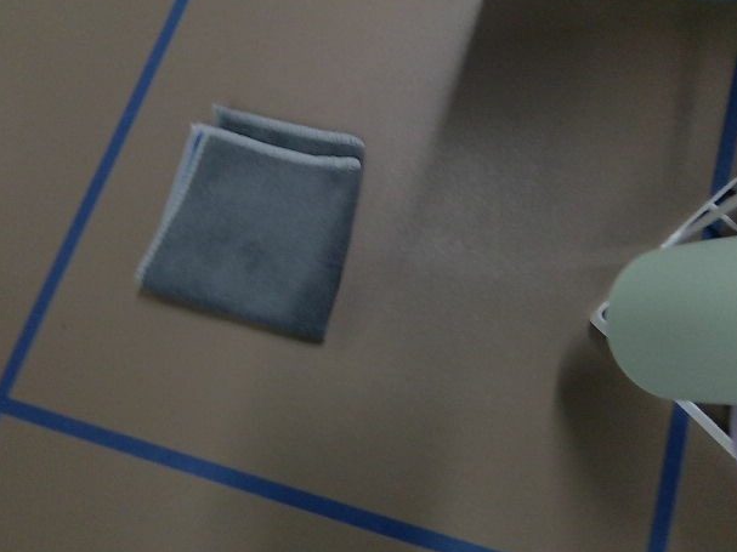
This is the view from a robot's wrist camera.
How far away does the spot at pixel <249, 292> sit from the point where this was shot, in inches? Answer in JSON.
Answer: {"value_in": 13.7}
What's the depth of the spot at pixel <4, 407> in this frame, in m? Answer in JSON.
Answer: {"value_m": 0.348}
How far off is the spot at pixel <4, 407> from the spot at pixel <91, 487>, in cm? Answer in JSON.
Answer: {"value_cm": 7.8}
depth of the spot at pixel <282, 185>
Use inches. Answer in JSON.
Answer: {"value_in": 14.5}
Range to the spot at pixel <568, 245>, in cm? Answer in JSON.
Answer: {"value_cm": 35.4}
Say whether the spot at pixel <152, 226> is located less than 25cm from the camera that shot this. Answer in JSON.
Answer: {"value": false}
